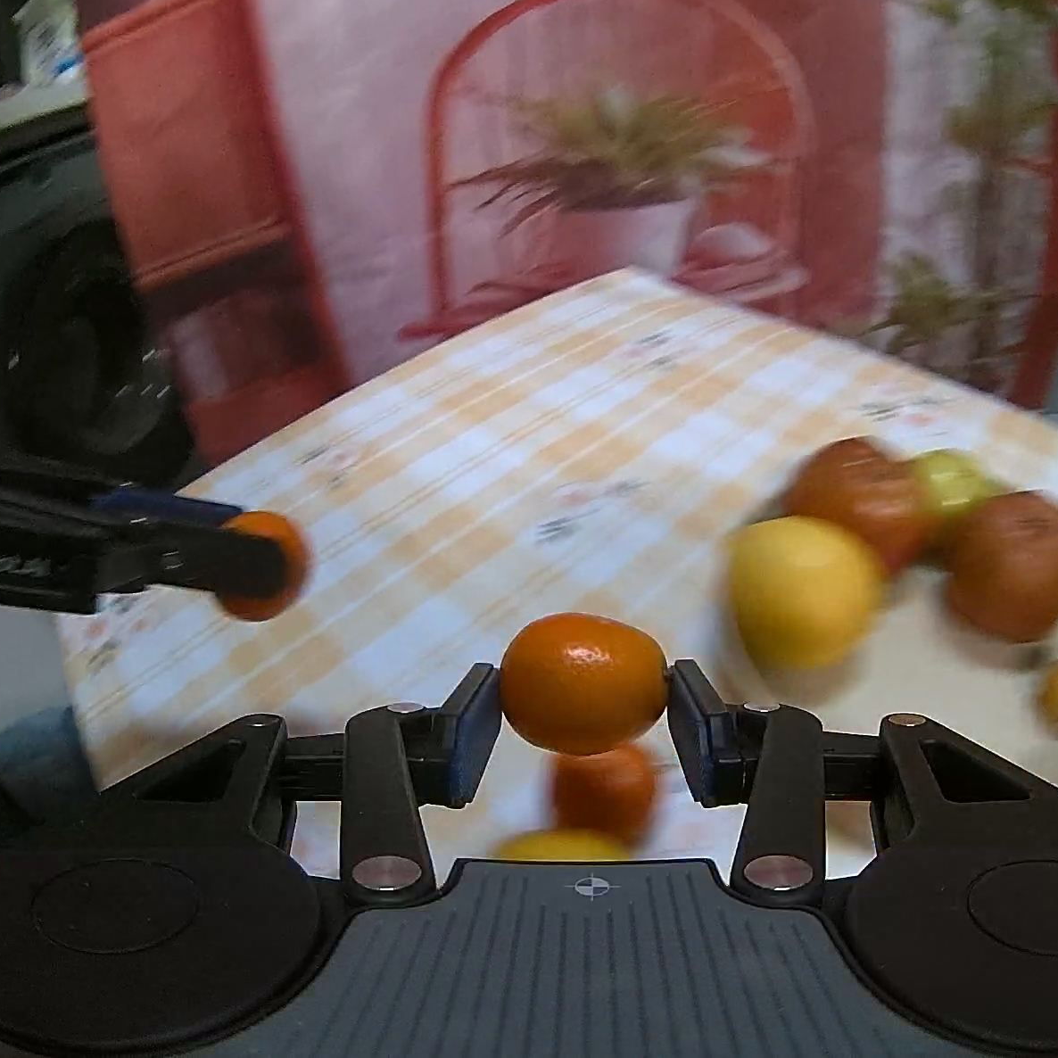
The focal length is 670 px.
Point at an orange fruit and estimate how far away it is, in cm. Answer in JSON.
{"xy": [582, 681], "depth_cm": 12.9}
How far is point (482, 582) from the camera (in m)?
0.318
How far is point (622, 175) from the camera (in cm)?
61.8
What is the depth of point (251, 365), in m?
0.655
